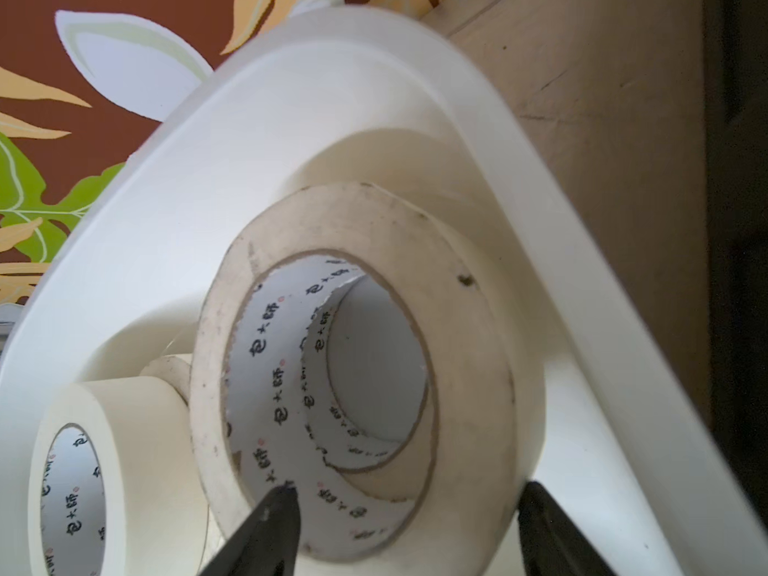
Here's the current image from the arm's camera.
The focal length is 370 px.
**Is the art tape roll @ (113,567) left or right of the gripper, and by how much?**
12.4 centimetres left, more or less.

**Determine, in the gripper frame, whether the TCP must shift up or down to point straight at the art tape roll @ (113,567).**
It's down in the gripper's frame.

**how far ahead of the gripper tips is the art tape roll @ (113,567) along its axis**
2.9 centimetres more.

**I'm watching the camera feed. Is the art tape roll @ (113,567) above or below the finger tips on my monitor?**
In the frame, the art tape roll @ (113,567) is below the finger tips.

